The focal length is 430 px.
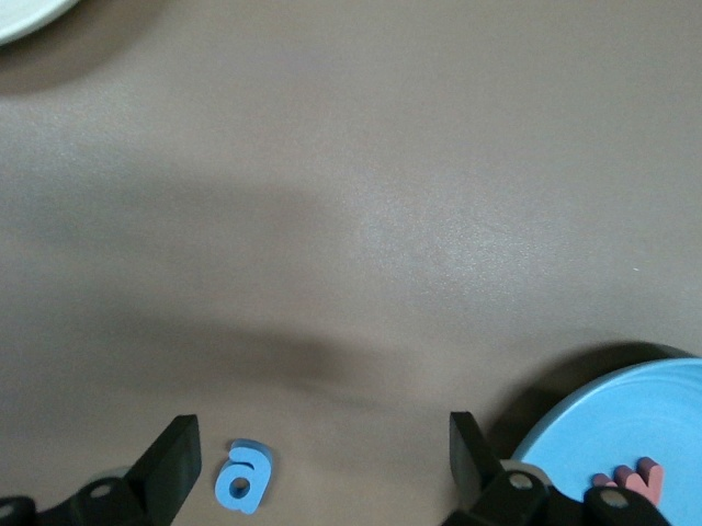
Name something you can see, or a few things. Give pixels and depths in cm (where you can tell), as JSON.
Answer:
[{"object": "red letter", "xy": [627, 479]}, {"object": "blue plate", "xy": [614, 437], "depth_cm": 22.6}]

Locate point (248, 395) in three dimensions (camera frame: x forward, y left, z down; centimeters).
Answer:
(21.0, 5.2, 6.5)

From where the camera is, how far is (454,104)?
20.7 cm

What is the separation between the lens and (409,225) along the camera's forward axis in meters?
0.211

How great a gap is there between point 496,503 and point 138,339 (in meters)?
0.173

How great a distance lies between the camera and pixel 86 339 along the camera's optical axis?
19.9 centimetres

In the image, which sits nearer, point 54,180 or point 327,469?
point 54,180

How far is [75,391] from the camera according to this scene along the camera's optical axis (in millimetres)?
201

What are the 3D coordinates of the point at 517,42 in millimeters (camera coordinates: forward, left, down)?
(208, -81, -110)

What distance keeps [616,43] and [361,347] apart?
0.202 meters

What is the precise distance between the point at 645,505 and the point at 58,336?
22.9 cm

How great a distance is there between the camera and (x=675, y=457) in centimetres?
23.1

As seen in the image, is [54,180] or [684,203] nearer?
[54,180]

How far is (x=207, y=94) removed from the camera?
7.68 inches

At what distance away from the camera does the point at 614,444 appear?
22.7 centimetres

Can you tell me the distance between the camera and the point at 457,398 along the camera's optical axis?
222 mm

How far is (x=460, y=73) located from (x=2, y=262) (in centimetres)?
23.2
